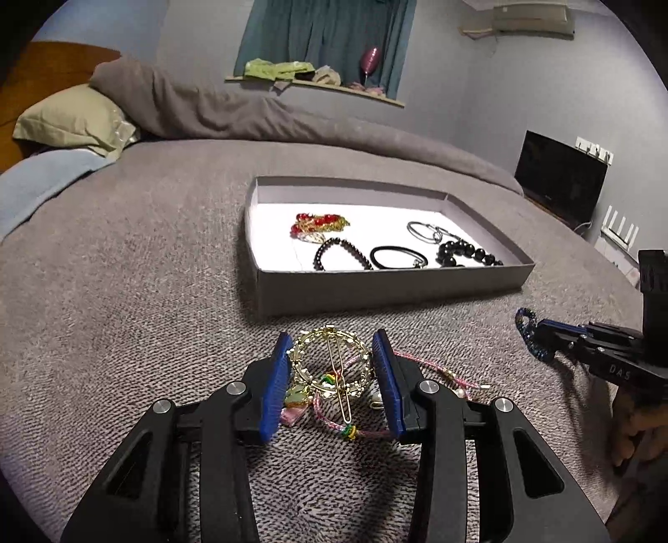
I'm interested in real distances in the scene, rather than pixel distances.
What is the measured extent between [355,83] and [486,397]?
2917 millimetres

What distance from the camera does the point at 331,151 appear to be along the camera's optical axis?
2.199 feet

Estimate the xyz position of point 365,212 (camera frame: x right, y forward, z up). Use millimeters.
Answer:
(39, 316, 79)

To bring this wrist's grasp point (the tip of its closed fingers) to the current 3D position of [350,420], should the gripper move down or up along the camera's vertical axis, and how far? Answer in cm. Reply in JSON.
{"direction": "down", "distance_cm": 3.1}

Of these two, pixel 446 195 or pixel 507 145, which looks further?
pixel 507 145

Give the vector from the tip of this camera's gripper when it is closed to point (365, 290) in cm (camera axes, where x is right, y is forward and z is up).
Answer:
(2.0, 3.2, 2.6)

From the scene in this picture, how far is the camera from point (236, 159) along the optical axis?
480 millimetres

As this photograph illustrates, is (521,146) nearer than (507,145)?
Yes

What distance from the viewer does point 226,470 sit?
1.68 inches

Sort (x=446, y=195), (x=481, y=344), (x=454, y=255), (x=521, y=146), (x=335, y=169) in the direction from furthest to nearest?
1. (x=521, y=146)
2. (x=335, y=169)
3. (x=446, y=195)
4. (x=454, y=255)
5. (x=481, y=344)

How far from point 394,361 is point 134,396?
0.125 metres

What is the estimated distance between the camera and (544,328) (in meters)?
0.162

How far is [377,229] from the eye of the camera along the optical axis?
0.285m

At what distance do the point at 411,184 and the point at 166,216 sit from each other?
0.475 metres

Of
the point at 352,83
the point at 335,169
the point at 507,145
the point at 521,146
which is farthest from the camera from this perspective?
the point at 352,83

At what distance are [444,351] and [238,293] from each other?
0.144 m

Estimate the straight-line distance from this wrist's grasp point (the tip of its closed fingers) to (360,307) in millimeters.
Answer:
48

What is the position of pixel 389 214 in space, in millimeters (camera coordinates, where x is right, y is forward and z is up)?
(73, 327, 80)

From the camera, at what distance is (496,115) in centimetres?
160.2

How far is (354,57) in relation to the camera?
202.8cm

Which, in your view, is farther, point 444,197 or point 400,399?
point 444,197

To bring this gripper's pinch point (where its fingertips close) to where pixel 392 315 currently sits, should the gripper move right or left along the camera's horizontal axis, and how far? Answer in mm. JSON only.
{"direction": "right", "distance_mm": 41}

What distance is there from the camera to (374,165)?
0.624 meters

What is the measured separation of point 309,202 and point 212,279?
0.176 meters

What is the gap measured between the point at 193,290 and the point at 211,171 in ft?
1.075

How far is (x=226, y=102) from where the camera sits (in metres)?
0.642

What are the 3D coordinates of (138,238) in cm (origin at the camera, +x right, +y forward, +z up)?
(-19.0, 19.5, 3.6)
